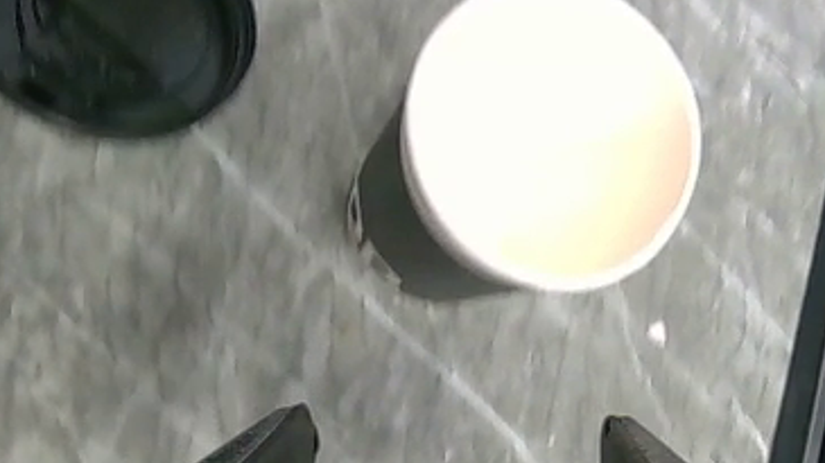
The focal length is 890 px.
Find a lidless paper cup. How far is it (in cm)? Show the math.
Location: (550, 132)
Edge pixels: (405, 91), (674, 225)
Apparent size = sqrt((674 - 405)^2 + (225 - 91)^2) = 301 px
True size: about 8.3 cm
Depth = focal length * true size / apparent size = 890 * 8.3 / 301 = 24.5 cm
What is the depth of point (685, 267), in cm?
38.7
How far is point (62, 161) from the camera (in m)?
0.28
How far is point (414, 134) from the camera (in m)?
0.22
